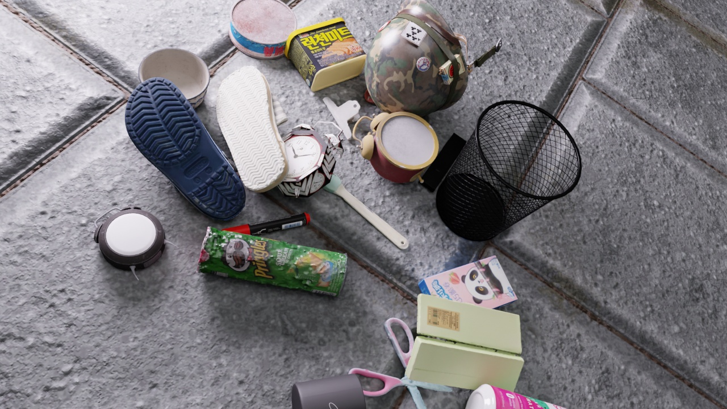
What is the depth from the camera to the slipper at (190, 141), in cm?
84.2
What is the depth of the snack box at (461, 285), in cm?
89.4
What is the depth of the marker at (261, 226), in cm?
85.6
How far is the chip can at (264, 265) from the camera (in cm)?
80.4
